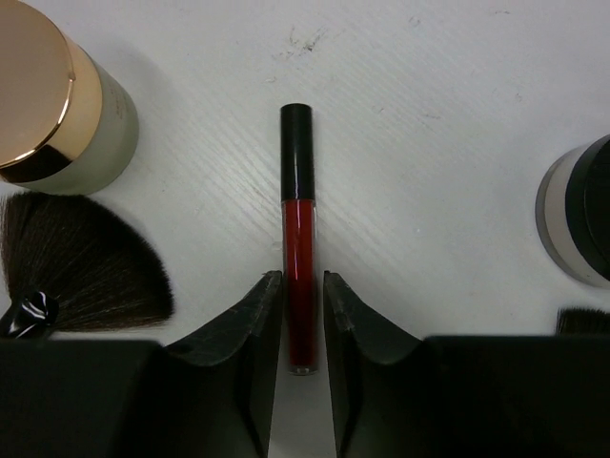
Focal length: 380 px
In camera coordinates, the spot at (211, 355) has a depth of 7 cm.
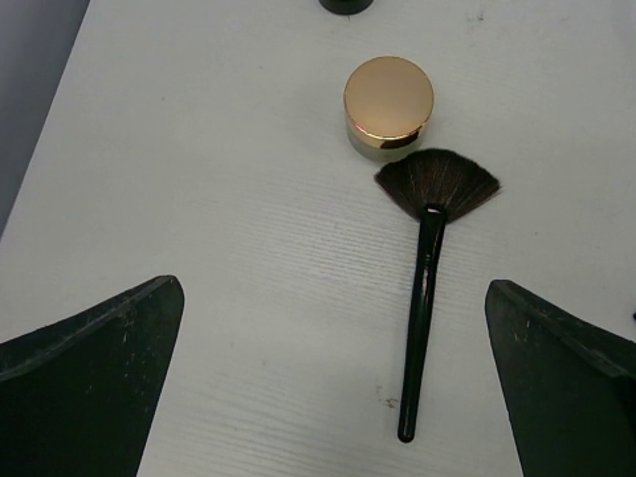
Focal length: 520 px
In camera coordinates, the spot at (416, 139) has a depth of 32 cm.
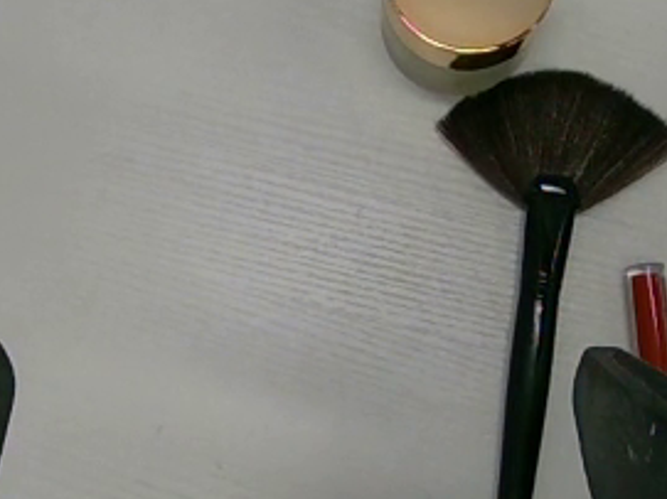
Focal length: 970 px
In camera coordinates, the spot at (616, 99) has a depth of 34 cm.
